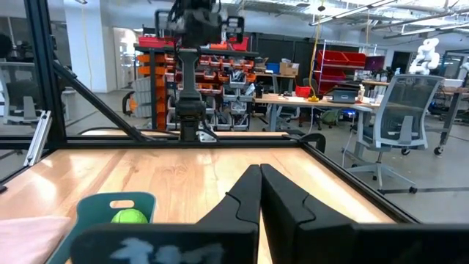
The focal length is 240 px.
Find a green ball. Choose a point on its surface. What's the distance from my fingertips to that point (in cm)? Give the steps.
Where the fingertips would meet: at (258, 173), depth ≈ 10.9 cm
Green ball: at (129, 215), depth ≈ 31.3 cm
Ahead = object depth − fingertip depth = 31.3 − 10.9 = 20.4 cm
Right of the fingertips ≈ -15.1 cm
Down from the fingertips ≈ 9.2 cm
Straight-line distance = √(ahead² + right² + down²) = √(20.4² + (-15.1)² + 9.2²) = 27.0 cm
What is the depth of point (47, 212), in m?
0.378
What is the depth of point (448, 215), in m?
1.856
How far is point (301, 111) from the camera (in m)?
3.780
